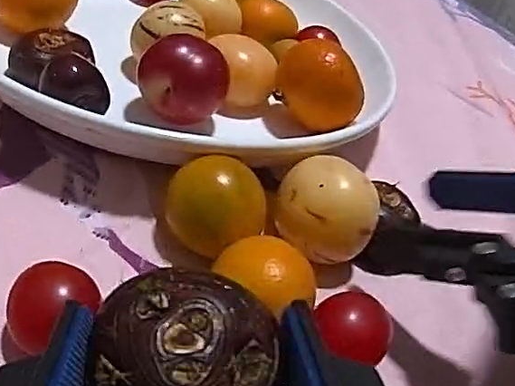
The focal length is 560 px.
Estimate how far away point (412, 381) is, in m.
0.180
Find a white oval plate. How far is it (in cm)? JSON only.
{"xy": [109, 9], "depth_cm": 34.2}
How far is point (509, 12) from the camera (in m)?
1.503
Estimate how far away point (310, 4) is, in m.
0.370
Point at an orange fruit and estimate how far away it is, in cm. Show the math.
Position in the image: (319, 82)
Opposite edges: (283, 103), (355, 67)
Size in the image = sqrt((355 - 283)^2 + (103 - 67)^2) = 80 px
Actual size ≈ 3.9 cm
Depth = focal length * actual size / size in the image = 560 * 3.9 / 80 = 27.3 cm
